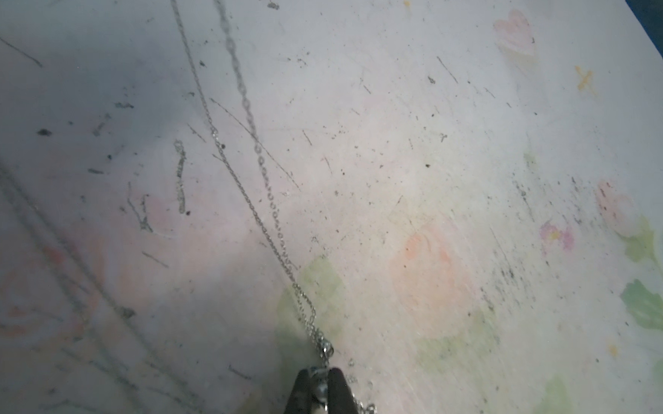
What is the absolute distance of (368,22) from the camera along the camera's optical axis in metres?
0.141

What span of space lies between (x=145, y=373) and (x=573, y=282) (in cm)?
21.4

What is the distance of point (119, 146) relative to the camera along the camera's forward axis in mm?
90

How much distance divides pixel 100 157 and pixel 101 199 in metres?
0.014

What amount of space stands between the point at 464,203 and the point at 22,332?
0.589 feet

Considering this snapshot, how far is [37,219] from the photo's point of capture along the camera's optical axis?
77 mm

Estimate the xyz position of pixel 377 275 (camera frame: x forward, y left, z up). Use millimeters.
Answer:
(111, -20, -29)

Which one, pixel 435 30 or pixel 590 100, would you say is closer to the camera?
pixel 435 30

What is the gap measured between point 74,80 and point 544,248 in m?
0.229

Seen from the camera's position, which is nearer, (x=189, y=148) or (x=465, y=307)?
(x=189, y=148)

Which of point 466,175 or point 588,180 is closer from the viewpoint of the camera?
point 466,175

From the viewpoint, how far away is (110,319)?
77mm

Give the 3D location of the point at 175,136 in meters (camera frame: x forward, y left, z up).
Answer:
(0.097, 0.060, 0.025)

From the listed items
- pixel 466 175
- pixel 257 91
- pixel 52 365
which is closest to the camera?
pixel 52 365

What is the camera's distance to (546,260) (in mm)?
146

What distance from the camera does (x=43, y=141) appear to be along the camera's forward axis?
0.083 meters

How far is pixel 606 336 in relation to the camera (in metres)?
0.149

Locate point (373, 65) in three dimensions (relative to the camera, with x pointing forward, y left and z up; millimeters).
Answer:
(136, -21, 67)

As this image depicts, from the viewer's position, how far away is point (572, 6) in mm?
208

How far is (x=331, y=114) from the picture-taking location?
0.122 meters

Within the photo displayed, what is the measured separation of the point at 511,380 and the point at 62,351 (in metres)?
0.183

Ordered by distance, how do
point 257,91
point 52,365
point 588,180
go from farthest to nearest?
point 588,180 > point 257,91 > point 52,365

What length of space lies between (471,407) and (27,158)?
19.5 cm
